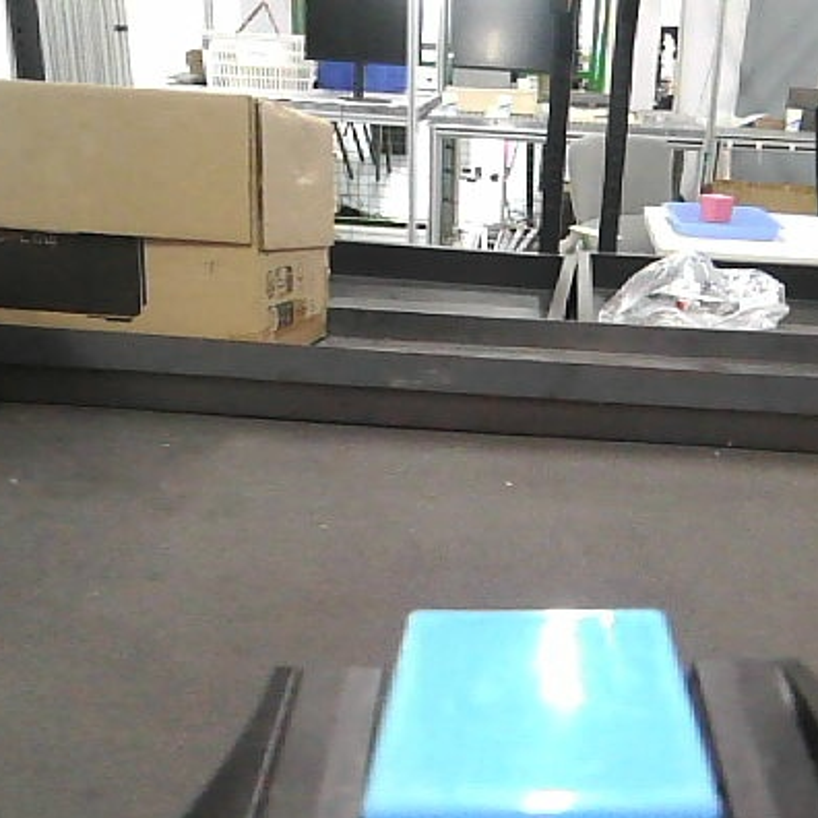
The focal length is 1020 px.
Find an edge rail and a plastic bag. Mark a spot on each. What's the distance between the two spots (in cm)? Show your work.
Edge rail: at (699, 395), depth ≈ 91.4 cm
Plastic bag: at (699, 296), depth ≈ 156.0 cm
Gap across the image ≈ 22.0 cm
Depth gap = 156.0 - 91.4 = 64.6 cm
Total distance = √(gap across the image² + depth gap²) = √(22.0² + 64.6²) = 68.2 cm
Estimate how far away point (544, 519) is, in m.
0.789
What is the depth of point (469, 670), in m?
0.098
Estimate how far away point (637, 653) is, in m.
0.103
